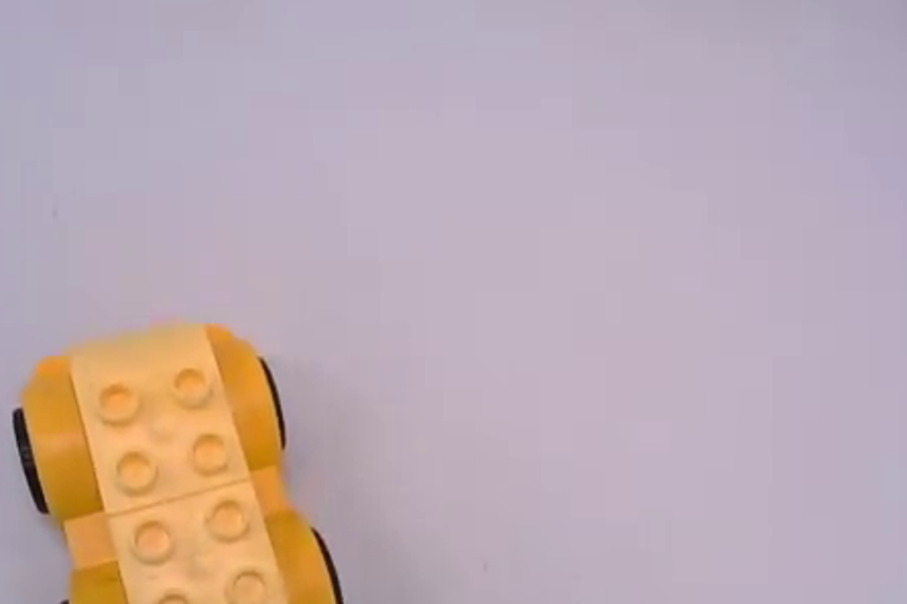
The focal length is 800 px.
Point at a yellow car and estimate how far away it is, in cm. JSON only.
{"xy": [190, 531], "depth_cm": 17.2}
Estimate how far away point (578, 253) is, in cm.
28.1
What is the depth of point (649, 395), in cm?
26.9
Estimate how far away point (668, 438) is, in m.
0.265
